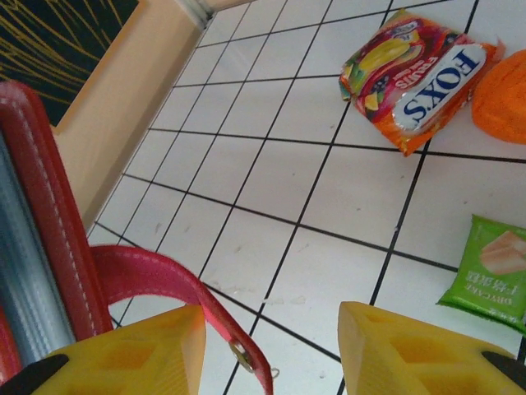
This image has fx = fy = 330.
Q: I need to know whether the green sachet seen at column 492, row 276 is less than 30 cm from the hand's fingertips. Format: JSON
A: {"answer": true}
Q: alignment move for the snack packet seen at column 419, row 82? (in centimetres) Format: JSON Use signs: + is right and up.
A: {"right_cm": 13.9, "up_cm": 3.8}
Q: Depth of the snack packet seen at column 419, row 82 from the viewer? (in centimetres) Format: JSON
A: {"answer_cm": 29.1}
